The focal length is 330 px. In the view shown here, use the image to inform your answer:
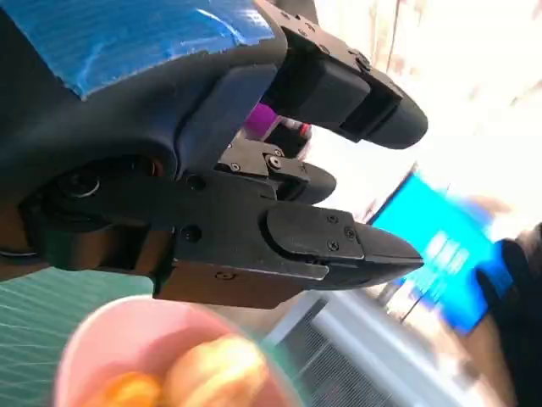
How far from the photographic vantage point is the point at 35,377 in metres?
0.261

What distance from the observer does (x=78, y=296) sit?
0.360 metres

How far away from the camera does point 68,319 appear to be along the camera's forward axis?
328mm

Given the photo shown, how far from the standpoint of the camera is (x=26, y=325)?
29.1 cm

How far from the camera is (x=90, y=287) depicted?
1.265 ft

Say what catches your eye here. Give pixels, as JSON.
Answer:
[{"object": "pale roll", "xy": [215, 377]}, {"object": "blurred bowl", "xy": [110, 340]}]

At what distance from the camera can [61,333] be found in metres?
0.310

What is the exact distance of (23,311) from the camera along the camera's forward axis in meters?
0.299

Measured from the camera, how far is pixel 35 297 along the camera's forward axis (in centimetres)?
32.1

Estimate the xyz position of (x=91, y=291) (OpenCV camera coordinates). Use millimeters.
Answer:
(-207, 99, 383)

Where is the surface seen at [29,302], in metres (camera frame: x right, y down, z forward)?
(-0.228, 0.091, 0.311)
